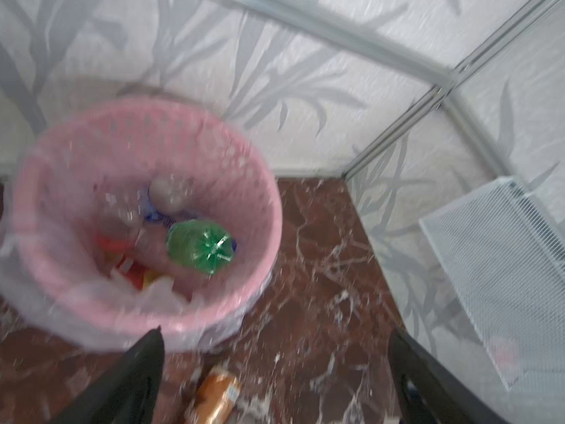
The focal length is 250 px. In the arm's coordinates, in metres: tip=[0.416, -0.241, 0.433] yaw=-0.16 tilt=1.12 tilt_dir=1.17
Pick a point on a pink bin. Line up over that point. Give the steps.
Pink bin: at (134, 138)
Spot straight below the gripper: (157, 374)
Offset right in the picture ≈ -0.110 m
Offset up in the picture ≈ 0.251 m
Picture right, in the arm's axes = (cos(yaw), sin(yaw)) = (cos(-0.16), sin(-0.16)) = (0.987, -0.159)
Picture up, in the arm's axes = (-sin(yaw), cos(yaw)) = (0.159, 0.987)
Move = offset right × picture right + offset up × picture up = -0.110 × (0.987, -0.159) + 0.251 × (0.159, 0.987) = (-0.069, 0.265) m
Goal = tip + move = (0.416, -0.241) + (-0.069, 0.265) = (0.347, 0.024) m
Length of the move = √((-0.069)² + 0.265²) = 0.274 m
Lined up before the move (within 0.02 m)? 0.274 ≥ 0.02, so no
